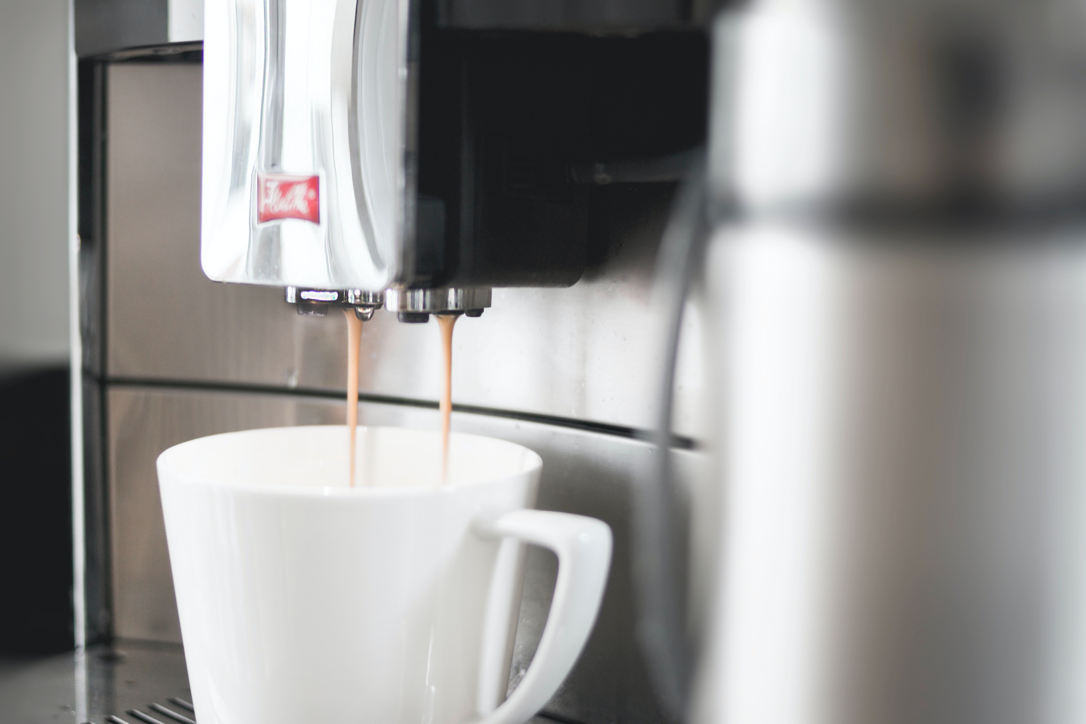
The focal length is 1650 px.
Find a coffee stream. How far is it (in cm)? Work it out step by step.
Location: (352, 380)
Edge pixels: (352, 310), (352, 486)
Apparent size = 486 − 310 = 176 px
Actual size ≈ 4.5 cm
Depth = focal length × actual size ÷ apparent size = 1650 × 4.5 ÷ 176 = 42.2 cm
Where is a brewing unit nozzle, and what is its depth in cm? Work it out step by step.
Location: (437, 302)
Edge pixels: (387, 305), (490, 298)
Apparent size = √((490 − 387)² + (305 − 298)²) = 103 px
Actual size ≈ 2.5 cm
Depth = focal length × actual size ÷ apparent size = 1650 × 2.5 ÷ 103 = 40.0 cm
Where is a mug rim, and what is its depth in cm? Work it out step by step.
Location: (328, 490)
Edge pixels: (155, 467), (540, 470)
Apparent size = √((540 − 155)² + (470 − 467)²) = 385 px
Actual size ≈ 8.5 cm
Depth = focal length × actual size ÷ apparent size = 1650 × 8.5 ÷ 385 = 36.4 cm
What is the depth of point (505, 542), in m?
0.377
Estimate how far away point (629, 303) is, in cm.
43.0
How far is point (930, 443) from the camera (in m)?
0.296
